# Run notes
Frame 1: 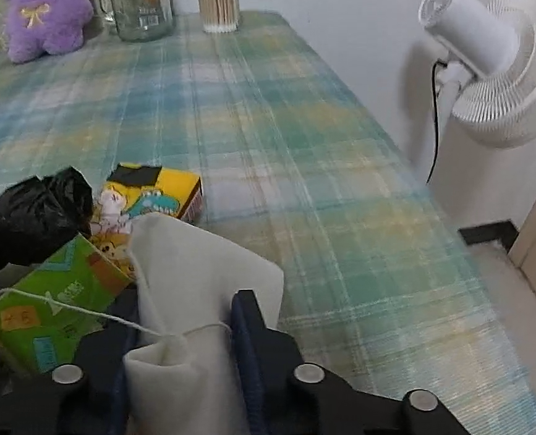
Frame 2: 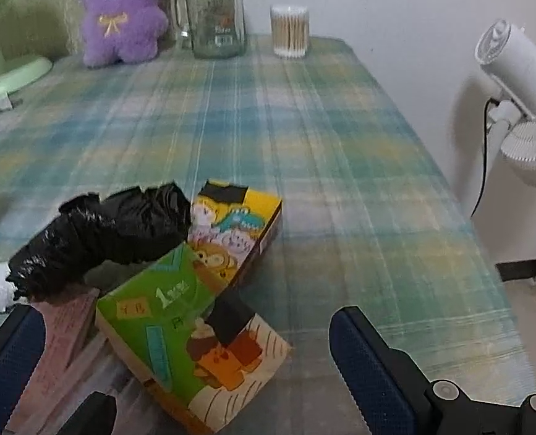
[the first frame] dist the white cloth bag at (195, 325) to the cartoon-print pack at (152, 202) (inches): 3.9
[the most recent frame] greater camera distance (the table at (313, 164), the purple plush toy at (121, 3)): purple plush toy
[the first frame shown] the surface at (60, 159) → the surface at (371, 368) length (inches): 9.7
